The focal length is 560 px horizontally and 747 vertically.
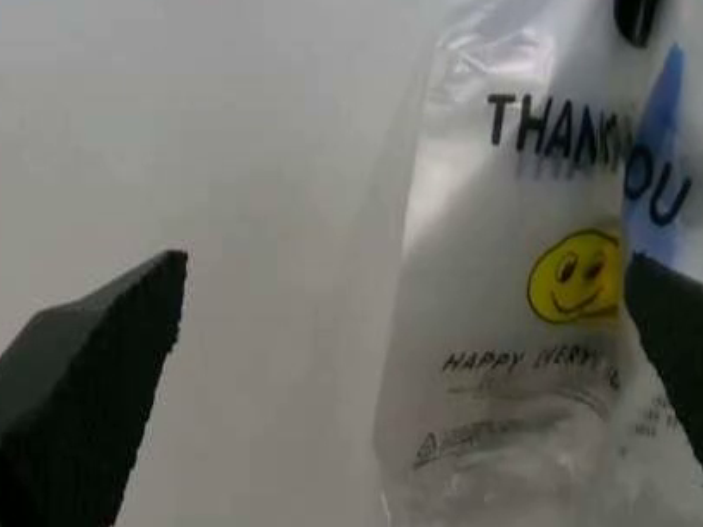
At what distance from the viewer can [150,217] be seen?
438 mm

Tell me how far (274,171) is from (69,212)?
6.34 inches

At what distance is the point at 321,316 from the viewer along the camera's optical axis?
1.513 feet

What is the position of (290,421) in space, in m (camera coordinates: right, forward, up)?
(-0.052, 0.481, -0.101)

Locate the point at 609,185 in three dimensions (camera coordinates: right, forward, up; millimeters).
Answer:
(181, 391, 41)

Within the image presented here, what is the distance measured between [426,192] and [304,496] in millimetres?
241

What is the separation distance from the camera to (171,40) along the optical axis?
1.344 feet

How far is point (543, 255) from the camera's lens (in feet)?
1.271

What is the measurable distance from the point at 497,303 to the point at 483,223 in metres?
0.044

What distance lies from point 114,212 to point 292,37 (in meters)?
0.171

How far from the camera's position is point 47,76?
41.1 cm

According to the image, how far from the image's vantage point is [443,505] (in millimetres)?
480

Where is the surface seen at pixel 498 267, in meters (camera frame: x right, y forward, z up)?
(0.102, 0.387, -0.002)

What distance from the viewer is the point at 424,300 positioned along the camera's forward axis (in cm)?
39.6

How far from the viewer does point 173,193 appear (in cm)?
43.4

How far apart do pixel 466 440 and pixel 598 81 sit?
0.220 m

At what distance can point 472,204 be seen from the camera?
1.256 feet

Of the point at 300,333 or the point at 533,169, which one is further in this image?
the point at 300,333

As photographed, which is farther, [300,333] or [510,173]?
[300,333]

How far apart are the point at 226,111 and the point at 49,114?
13.1 cm
